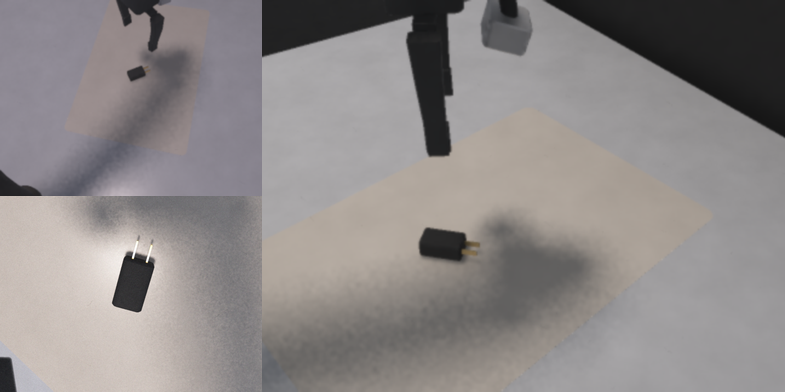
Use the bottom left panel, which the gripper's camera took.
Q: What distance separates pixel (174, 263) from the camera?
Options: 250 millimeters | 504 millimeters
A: 250 millimeters
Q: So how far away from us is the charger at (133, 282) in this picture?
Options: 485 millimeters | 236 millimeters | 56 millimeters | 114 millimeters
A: 236 millimeters
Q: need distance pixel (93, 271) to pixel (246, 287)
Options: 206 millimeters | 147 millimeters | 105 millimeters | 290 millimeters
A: 147 millimeters
